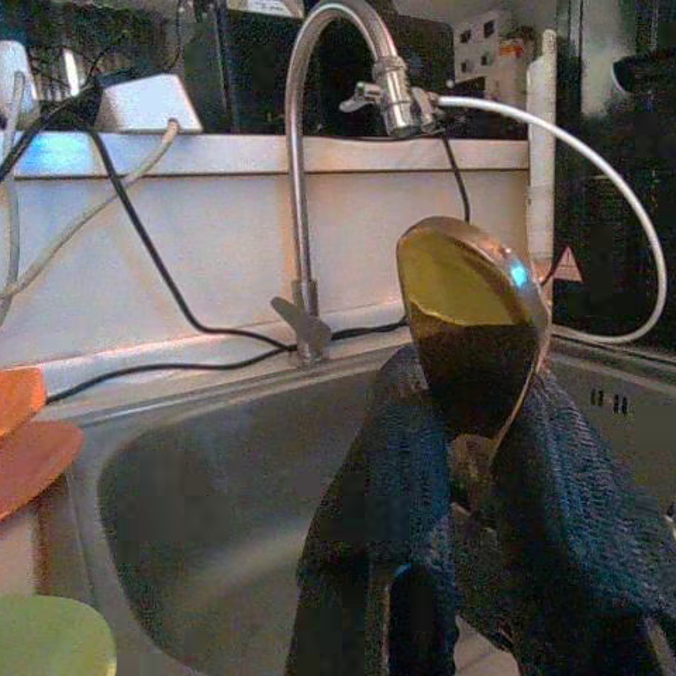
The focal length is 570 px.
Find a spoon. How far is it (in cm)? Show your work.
Pixel: (472, 323)
Edges: (426, 371), (548, 336)
Size in pixels = sqrt((548 - 426)**2 + (371 - 336)**2) = 127 px
Actual size ~ 1.8 cm
Depth = focal length * actual size / size in pixels = 570 * 1.8 / 127 = 8.1 cm
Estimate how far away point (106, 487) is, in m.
0.40
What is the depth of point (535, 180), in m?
0.71
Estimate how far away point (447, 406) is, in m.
0.08
